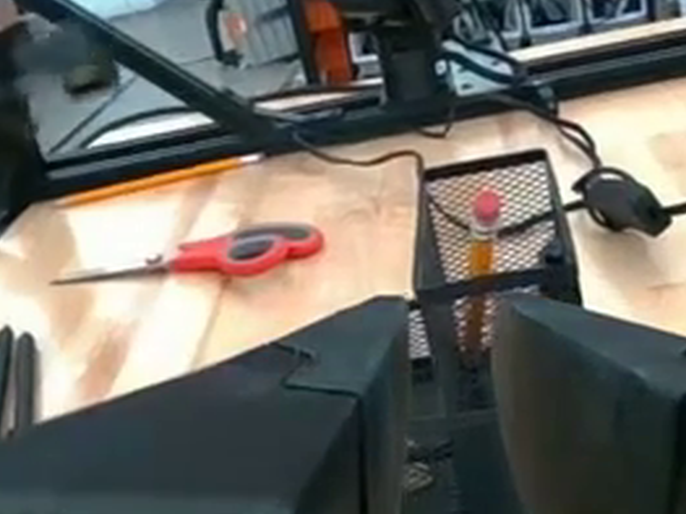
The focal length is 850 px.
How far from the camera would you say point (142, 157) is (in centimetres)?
75.7

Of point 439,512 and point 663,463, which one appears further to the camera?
point 439,512

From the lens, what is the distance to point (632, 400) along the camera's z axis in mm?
74

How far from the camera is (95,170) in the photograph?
753 mm

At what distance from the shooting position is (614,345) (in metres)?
0.083

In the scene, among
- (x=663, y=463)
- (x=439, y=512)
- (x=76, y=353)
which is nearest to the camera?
(x=663, y=463)

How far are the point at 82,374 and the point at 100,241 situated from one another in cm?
19.2

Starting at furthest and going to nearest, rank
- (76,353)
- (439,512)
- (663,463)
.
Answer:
(76,353) → (439,512) → (663,463)

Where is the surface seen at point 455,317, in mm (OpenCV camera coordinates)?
(37, 19, 281)

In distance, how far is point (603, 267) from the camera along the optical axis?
0.450 meters

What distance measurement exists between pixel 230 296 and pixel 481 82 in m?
0.308

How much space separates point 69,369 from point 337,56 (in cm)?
225.5

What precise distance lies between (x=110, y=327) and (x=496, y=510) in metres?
0.293

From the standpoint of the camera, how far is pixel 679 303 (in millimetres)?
405

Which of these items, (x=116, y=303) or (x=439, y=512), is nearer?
(x=439, y=512)

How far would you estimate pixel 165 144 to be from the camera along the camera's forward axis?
77.6 cm

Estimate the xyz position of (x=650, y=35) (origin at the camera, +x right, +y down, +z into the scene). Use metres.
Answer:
(0.280, -0.202, 0.743)

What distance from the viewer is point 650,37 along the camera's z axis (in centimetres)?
73.4

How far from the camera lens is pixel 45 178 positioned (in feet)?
2.518

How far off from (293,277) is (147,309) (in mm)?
93

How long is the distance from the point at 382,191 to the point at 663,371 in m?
0.543

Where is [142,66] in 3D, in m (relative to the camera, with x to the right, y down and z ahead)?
(-0.168, -0.160, 0.701)
